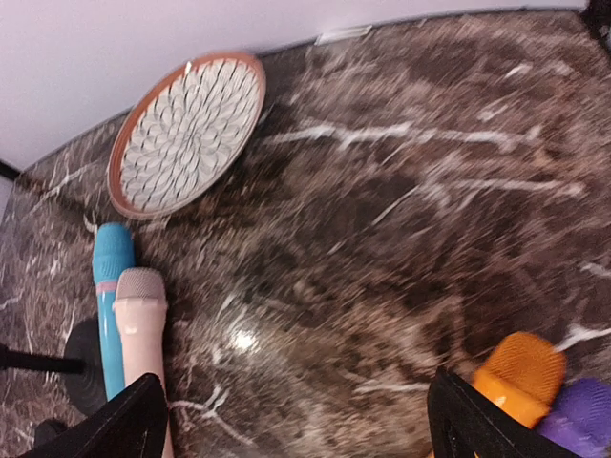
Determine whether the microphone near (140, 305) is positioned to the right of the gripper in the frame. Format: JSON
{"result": false}
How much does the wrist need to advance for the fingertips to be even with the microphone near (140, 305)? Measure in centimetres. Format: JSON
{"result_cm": 12.8}
